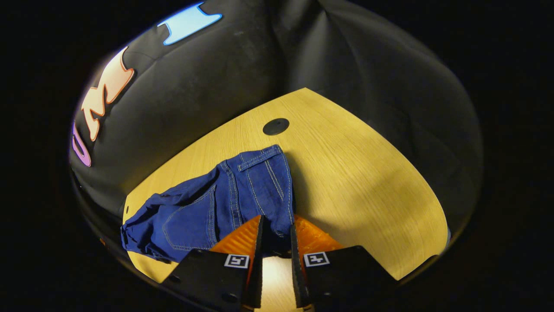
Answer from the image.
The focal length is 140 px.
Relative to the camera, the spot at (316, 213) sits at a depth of 0.140 metres.
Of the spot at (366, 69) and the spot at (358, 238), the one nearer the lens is the spot at (358, 238).
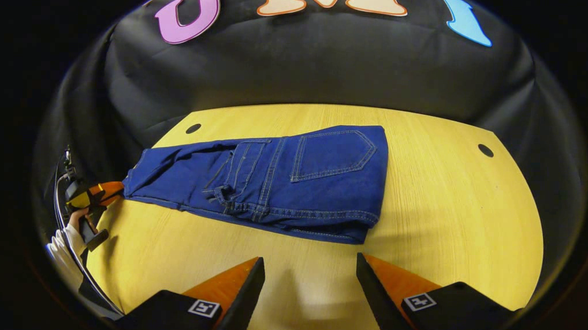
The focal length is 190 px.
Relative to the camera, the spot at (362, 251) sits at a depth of 0.200 metres.
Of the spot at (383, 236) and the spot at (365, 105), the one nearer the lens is the spot at (383, 236).
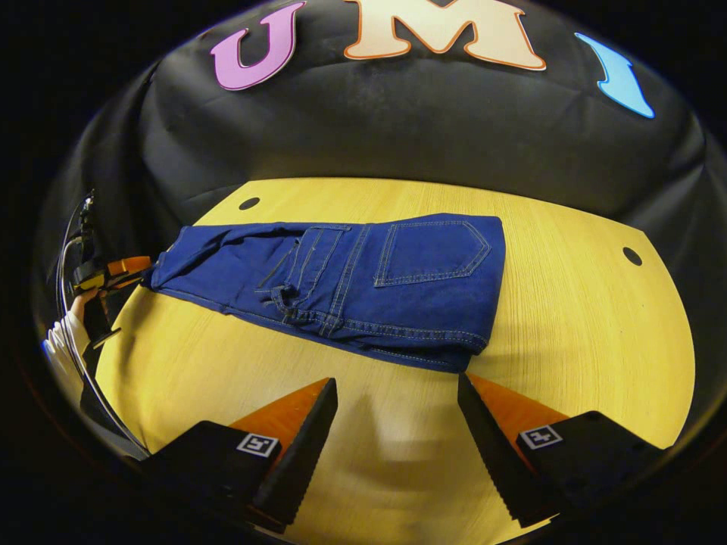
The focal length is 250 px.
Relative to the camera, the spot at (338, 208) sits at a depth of 0.457 metres.
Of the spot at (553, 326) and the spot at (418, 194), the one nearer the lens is the spot at (553, 326).
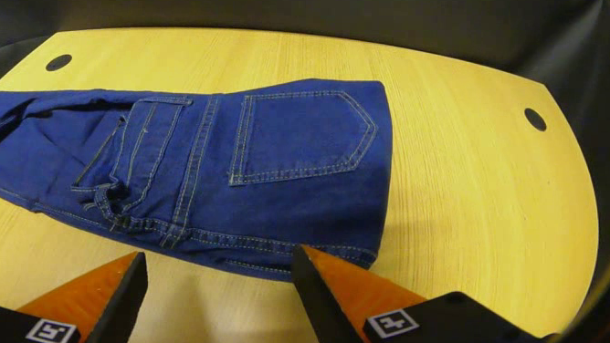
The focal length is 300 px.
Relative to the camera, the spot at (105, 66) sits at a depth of 0.363 metres.
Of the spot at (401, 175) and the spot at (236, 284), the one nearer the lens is the spot at (236, 284).
